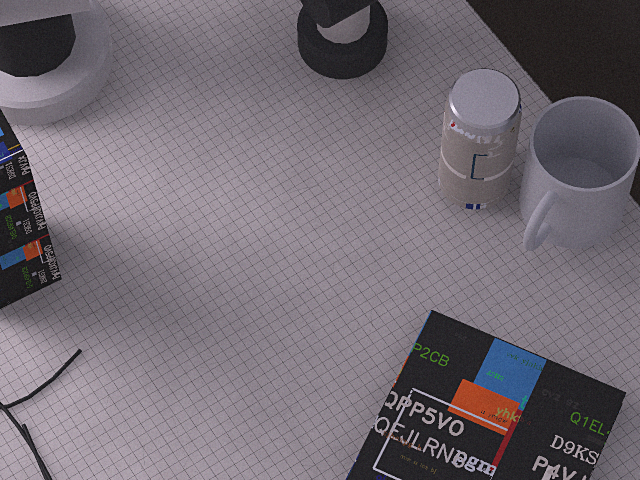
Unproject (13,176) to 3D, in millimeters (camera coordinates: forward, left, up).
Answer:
(1384, 225, 47)

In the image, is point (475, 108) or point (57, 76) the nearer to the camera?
point (475, 108)

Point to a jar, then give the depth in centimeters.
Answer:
(479, 138), 147.4 centimeters

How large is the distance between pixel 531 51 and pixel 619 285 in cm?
49.2

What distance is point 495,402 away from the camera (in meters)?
1.469

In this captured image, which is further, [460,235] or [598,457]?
[460,235]

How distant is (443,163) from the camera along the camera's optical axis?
5.057 ft

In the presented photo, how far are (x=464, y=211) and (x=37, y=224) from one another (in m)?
0.360

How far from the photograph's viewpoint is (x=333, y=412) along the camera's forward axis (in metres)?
1.491

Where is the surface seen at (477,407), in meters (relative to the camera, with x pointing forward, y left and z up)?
(1.467, -0.123, -0.131)

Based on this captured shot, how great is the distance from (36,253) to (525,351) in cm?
39.5

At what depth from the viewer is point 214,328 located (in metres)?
1.526

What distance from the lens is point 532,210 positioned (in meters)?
1.542

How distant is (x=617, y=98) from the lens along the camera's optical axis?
1.852 metres

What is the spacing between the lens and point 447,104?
149.0cm

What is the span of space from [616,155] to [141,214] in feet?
1.306

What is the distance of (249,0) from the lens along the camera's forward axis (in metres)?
1.678
